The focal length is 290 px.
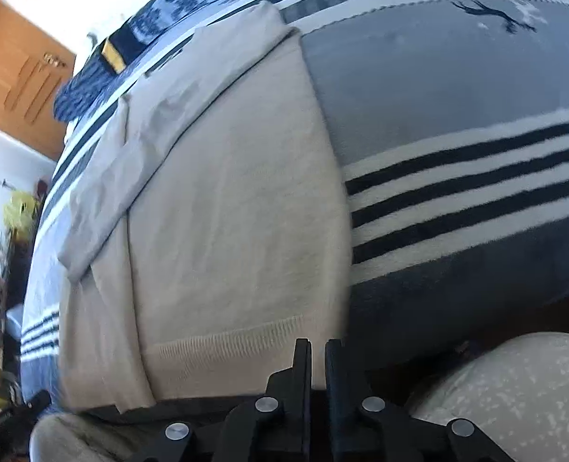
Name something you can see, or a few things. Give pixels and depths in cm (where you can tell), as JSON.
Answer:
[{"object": "wooden door", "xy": [0, 76]}, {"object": "sweater", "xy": [235, 231], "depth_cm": 22.0}, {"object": "blanket", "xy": [507, 104], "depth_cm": 16.9}]

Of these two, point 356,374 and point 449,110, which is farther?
point 449,110

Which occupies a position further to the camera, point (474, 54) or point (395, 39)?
point (395, 39)

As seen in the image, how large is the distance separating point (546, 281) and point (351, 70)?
24.6 centimetres

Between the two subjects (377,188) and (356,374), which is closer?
(356,374)

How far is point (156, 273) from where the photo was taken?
25.0 centimetres

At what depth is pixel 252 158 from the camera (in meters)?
0.240

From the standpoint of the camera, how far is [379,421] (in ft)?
0.204

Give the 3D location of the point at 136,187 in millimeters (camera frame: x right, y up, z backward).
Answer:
(-173, 56, -307)

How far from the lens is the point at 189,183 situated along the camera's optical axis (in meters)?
0.268

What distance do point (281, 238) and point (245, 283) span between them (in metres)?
0.040

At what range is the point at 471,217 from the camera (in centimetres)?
15.5

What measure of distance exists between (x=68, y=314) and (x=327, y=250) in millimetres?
375

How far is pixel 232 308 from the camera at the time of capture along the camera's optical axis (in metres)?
0.198

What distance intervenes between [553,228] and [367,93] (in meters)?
0.184

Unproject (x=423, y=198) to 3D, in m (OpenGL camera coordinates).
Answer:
(0.090, 0.024, -0.174)

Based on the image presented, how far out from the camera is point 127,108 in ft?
1.608

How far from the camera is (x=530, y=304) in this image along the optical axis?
125 mm
